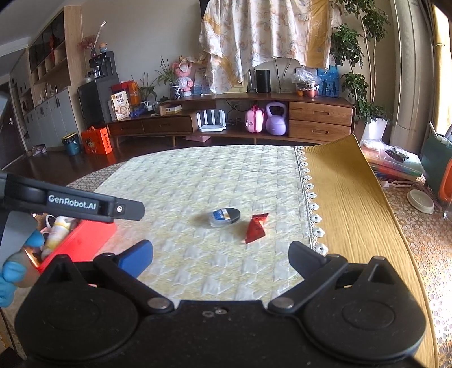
[request] Say the orange box at (96, 139) is blown rightward. Does it drift toward the middle or the edge of the image?
[reply] the middle
[request] If a grayscale depth render shows close things white and distant things black, which would be blacker, the red packet at (254, 231) or the white router?
[reply] the white router
